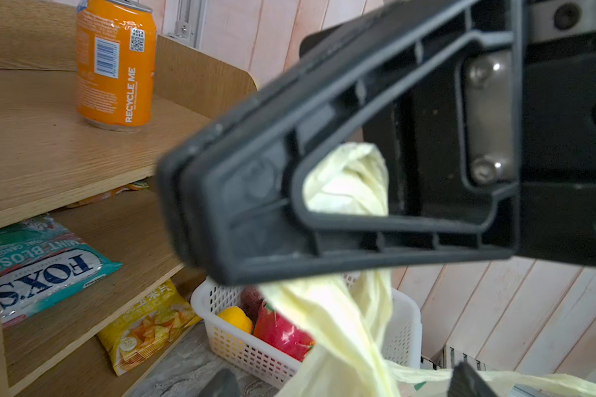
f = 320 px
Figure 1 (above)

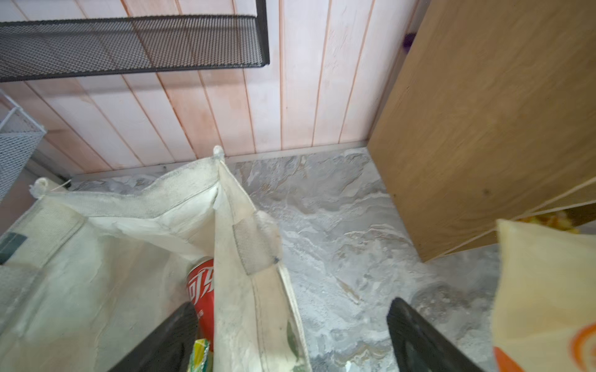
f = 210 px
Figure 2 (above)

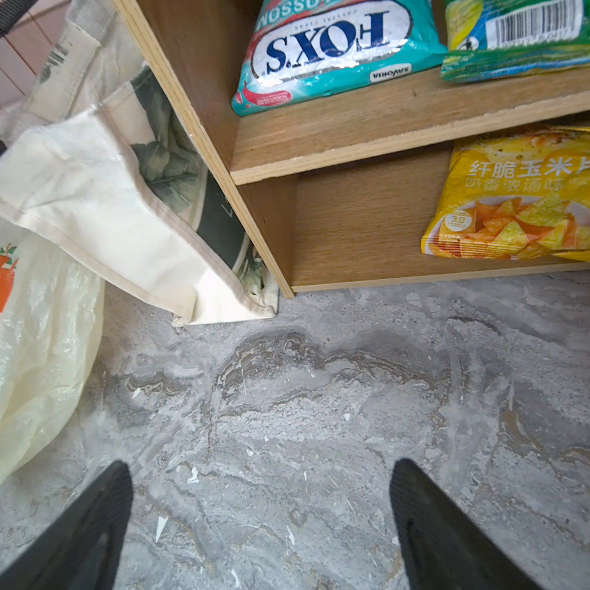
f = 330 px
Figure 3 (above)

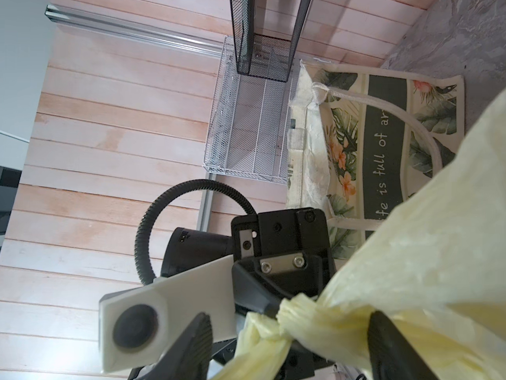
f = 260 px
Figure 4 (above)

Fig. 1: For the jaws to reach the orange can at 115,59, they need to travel 208 millimeters to the left, 60 millimeters up and 267 millimeters forward.
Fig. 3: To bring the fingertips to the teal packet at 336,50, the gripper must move 49 millimeters to the right, 119 millimeters up and 176 millimeters forward.
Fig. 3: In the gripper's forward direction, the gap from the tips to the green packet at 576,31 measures 118 millimeters.
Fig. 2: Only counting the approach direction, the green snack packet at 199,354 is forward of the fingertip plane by 44 millimeters.
